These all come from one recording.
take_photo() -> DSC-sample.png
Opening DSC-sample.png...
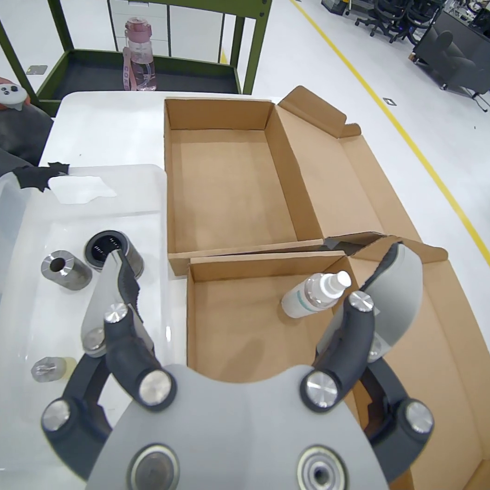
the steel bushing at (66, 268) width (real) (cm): 4
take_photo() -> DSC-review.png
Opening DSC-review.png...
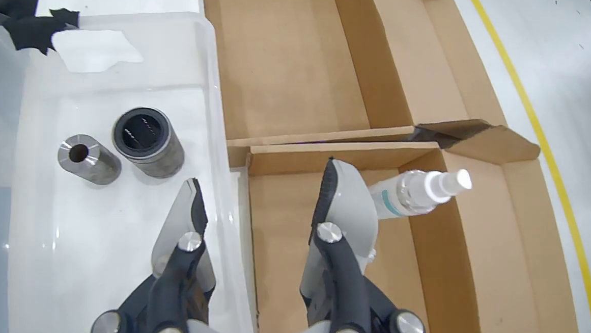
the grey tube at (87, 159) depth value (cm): 22
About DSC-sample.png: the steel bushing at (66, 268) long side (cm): 6
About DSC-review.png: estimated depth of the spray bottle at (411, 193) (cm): 20
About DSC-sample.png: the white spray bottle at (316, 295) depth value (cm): 23
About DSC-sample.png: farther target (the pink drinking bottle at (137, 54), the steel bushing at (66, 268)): pink drinking bottle
